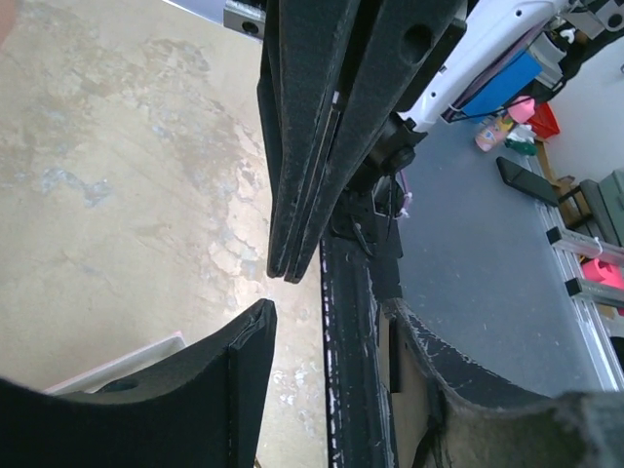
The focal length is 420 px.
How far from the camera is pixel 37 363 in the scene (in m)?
0.34

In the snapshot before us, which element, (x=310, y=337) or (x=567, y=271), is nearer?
(x=310, y=337)

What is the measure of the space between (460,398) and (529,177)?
36.41 inches

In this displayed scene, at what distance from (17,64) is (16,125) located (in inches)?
3.14

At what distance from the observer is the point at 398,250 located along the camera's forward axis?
576mm

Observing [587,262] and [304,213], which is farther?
[587,262]

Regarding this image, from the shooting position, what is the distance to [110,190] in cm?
44.0

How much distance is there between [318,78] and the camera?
0.11 m

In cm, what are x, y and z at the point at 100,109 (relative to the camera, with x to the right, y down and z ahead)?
(-22.9, -13.6, 48.2)

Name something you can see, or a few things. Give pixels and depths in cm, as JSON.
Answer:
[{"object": "black base rail", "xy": [349, 323], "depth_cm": 48.4}]

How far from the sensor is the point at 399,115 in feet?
1.53

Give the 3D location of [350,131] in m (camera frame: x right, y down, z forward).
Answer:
(0.011, -0.028, 0.115)

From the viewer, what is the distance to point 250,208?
50.7 centimetres

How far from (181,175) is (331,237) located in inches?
7.50

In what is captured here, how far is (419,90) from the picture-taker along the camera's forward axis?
0.16 meters

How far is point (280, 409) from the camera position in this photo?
40.4cm

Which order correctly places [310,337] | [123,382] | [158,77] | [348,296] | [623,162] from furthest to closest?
[623,162] > [158,77] > [348,296] > [310,337] > [123,382]

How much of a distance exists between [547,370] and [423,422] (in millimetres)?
664
